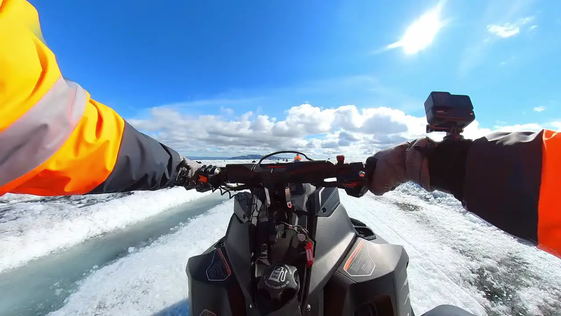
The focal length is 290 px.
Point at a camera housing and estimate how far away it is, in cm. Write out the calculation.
Pixel: (448, 113)
Opposite edges: (424, 107), (474, 119)
Span in the image = √((474 − 424)² + (119 − 107)²) = 51 px
Physical span ≈ 8.8 cm
Depth = focal length × physical span ÷ span in the image = 290 × 8.8 ÷ 51 = 50.0 cm
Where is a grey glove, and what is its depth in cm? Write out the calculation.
Pixel: (402, 166)
Opposite edges: (370, 185), (436, 143)
Span in the image = √((436 − 370)² + (185 − 143)²) = 78 px
Physical span ≈ 15.0 cm
Depth = focal length × physical span ÷ span in the image = 290 × 15.0 ÷ 78 = 55.8 cm
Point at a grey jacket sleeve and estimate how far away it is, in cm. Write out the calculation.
Pixel: (506, 181)
Opposite edges: (500, 132), (512, 234)
Span in the image = √((512 − 500)² + (234 − 132)²) = 103 px
Physical span ≈ 14.7 cm
Depth = focal length × physical span ÷ span in the image = 290 × 14.7 ÷ 103 = 41.4 cm
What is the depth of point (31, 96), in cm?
39.6
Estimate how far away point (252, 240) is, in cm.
71.3
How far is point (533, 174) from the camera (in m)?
0.40
